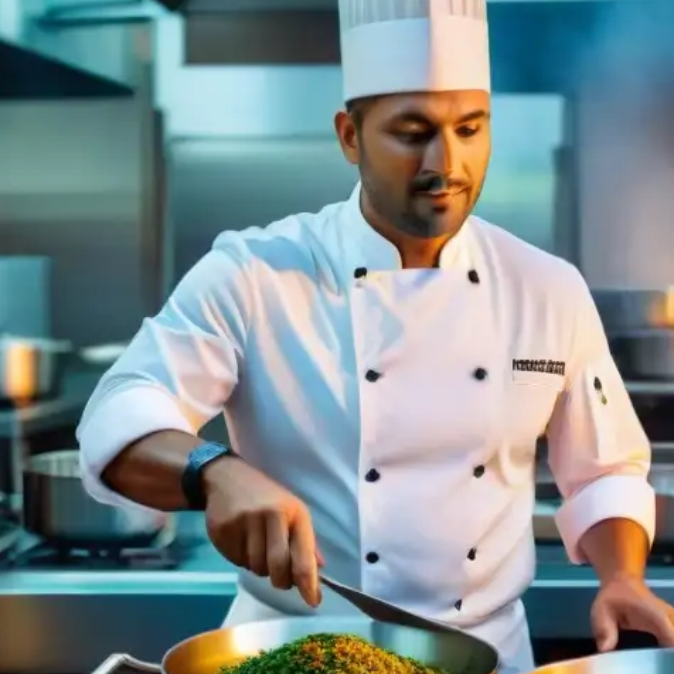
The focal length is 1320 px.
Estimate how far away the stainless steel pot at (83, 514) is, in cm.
287.7
